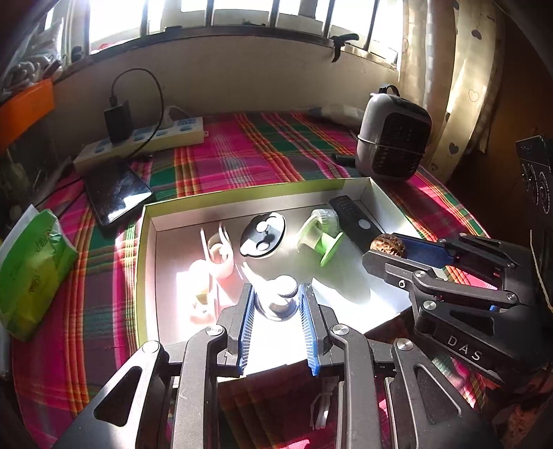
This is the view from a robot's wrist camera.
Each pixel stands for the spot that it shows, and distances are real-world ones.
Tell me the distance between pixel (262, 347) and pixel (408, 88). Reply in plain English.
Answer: Straight line: 24.1 inches.
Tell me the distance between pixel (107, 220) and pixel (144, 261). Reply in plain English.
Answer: Straight line: 3.9 inches.
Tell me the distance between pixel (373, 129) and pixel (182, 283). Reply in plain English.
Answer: Straight line: 11.0 inches.
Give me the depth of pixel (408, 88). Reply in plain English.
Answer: 14.4 inches from the camera.
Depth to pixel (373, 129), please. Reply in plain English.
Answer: The camera is 9.2 inches from pixel (373, 129).
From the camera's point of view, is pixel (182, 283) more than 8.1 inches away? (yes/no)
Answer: no
